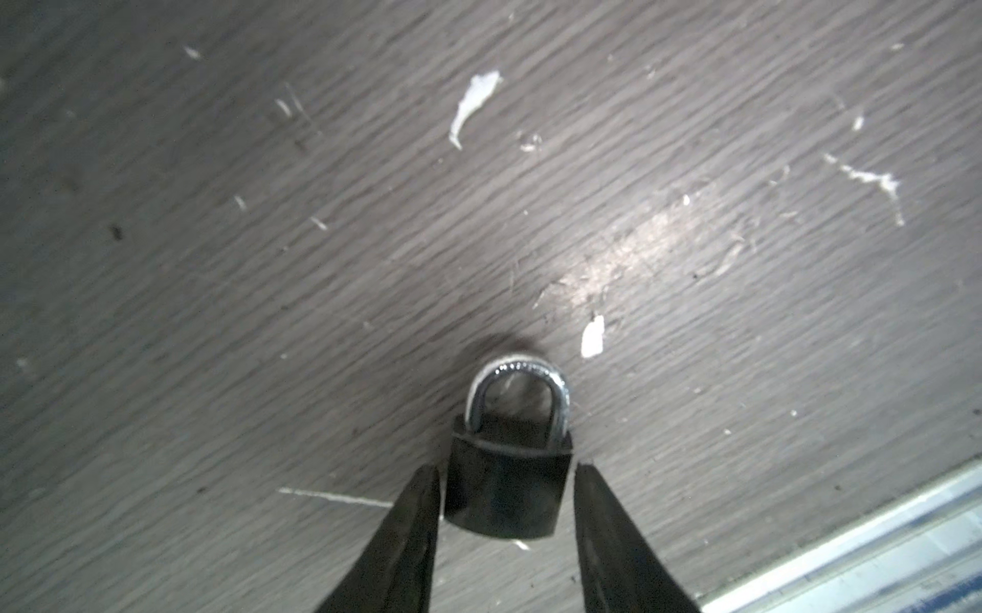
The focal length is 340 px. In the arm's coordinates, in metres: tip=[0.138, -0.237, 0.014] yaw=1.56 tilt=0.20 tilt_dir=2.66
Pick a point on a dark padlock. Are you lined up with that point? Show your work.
Dark padlock: at (509, 488)
Spot straight below the gripper: (500, 490)
Error right in the image ~ 0.002 m
Error up in the image ~ 0.005 m
Image right, in the arm's axes = (cos(yaw), sin(yaw)) = (cos(1.56), sin(1.56)) = (0.011, 1.000)
Image up, in the arm's axes = (-sin(yaw), cos(yaw)) = (-1.000, 0.011)
Move = error right * image right + error up * image up = 0.002 * (0.011, 1.000) + 0.005 * (-1.000, 0.011) = (-0.005, 0.002) m
Target = tip + move = (0.138, -0.237) + (-0.005, 0.002) = (0.133, -0.235) m
Length of the move = sqrt((-0.005)**2 + 0.002**2) = 0.005 m
Lined up (within 0.02 m)? 0.005 < 0.02, so yes
